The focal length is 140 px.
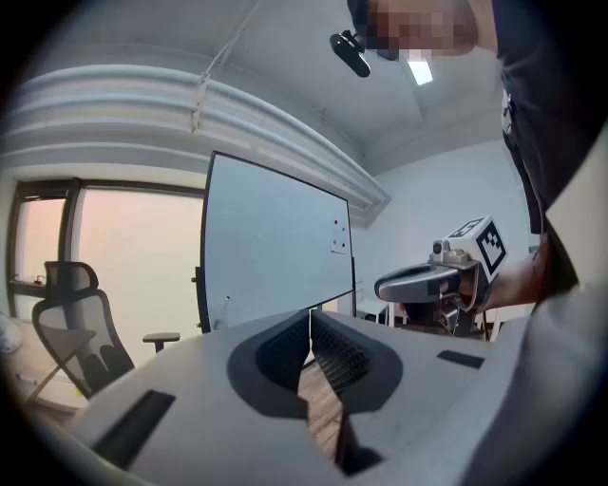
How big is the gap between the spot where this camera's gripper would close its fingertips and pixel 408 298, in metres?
0.123

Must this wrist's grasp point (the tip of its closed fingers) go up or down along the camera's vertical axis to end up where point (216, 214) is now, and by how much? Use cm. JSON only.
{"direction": "up", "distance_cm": 18.3}

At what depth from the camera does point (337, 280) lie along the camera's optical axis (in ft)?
3.852

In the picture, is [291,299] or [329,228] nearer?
[291,299]

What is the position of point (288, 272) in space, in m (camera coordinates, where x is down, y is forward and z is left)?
(0.187, 0.851, 0.108)

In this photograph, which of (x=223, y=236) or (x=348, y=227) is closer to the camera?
(x=223, y=236)

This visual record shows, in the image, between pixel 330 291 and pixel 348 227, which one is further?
pixel 348 227

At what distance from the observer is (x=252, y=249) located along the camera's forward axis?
0.710 meters

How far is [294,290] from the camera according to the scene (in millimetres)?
871

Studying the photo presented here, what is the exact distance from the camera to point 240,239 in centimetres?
67.3

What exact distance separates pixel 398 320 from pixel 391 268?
0.900 meters

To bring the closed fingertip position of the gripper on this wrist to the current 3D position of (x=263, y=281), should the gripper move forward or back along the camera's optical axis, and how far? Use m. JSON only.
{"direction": "forward", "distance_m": 0.630}

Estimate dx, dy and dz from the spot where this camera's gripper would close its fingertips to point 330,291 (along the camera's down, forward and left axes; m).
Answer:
(0.344, 0.988, -0.181)

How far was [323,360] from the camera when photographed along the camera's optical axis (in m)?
0.083

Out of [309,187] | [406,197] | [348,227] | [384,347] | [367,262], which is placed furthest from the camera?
[367,262]

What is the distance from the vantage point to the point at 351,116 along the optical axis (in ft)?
5.418

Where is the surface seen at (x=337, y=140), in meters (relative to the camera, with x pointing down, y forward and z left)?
(-1.485, 1.804, -0.456)

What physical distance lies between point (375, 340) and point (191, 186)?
1553 millimetres

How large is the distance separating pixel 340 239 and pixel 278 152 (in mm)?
933

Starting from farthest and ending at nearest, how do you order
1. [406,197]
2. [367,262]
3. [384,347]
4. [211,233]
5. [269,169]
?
1. [367,262]
2. [406,197]
3. [269,169]
4. [211,233]
5. [384,347]

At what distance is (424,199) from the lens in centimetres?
173.0

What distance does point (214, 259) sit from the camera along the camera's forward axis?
58.1 centimetres

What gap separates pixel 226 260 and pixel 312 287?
58.8 cm

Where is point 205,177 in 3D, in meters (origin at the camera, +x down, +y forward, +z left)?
(-0.521, 0.969, 0.815)

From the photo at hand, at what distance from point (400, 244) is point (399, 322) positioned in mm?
1285

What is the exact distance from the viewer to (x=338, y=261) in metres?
1.197

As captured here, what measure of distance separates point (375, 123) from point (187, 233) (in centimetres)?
285.1
